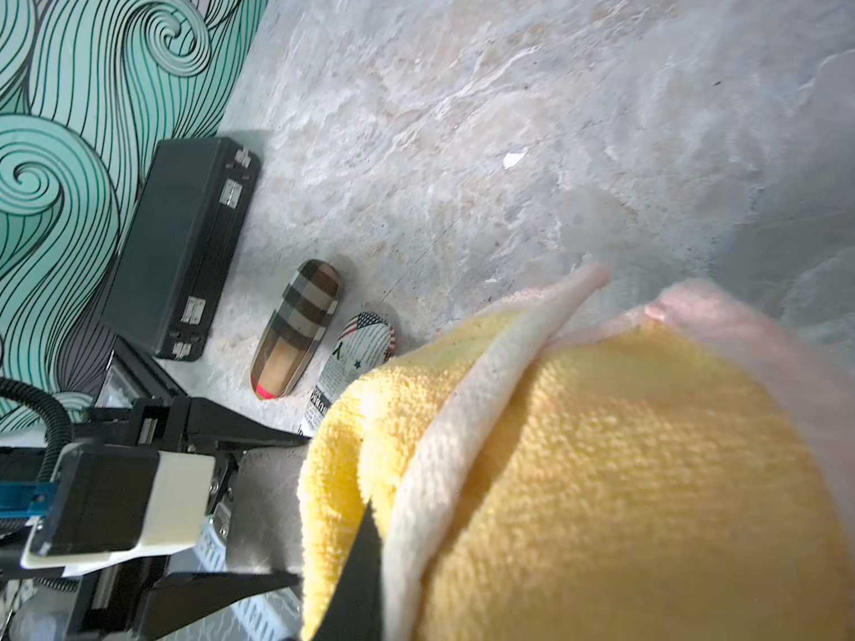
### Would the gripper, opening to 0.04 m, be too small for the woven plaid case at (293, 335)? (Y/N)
Y

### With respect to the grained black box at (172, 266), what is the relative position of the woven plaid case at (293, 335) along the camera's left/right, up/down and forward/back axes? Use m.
right: 0.199 m, down: 0.079 m, back: 0.104 m

